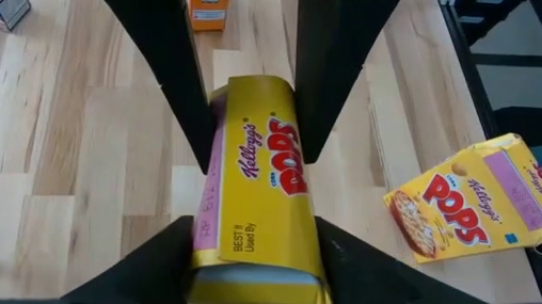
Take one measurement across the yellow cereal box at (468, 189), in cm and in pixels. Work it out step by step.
Real size ≈ 7.4 cm
Opposite edges: (451, 157), (500, 249)
Apparent size = √((500 − 451)² + (249 − 157)²) = 104 px
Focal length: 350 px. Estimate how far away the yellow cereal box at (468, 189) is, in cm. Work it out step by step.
Depth = focal length × real size ÷ apparent size = 350 × 7.4 ÷ 104 = 24.9 cm
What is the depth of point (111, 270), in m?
0.07
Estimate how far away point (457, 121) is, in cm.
40.6
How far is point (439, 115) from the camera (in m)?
0.41
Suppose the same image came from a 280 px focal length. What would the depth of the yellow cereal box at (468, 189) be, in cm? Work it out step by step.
Depth = focal length × real size ÷ apparent size = 280 × 7.4 ÷ 104 = 19.9 cm
